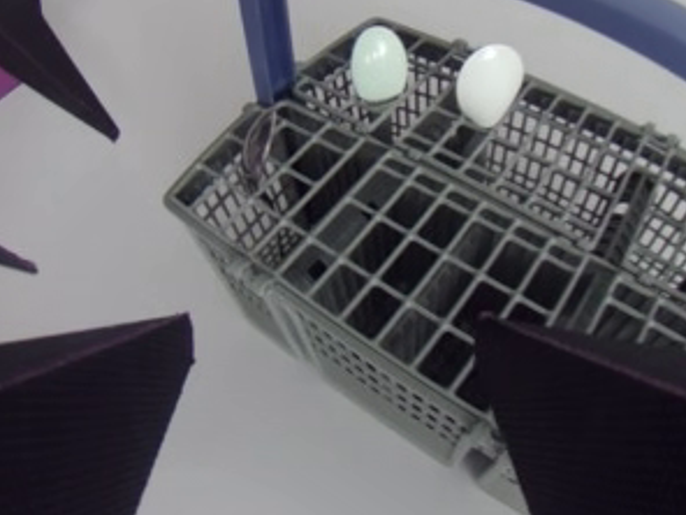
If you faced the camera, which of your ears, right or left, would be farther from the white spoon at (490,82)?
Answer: Right.
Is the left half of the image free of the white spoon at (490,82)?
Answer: Yes.
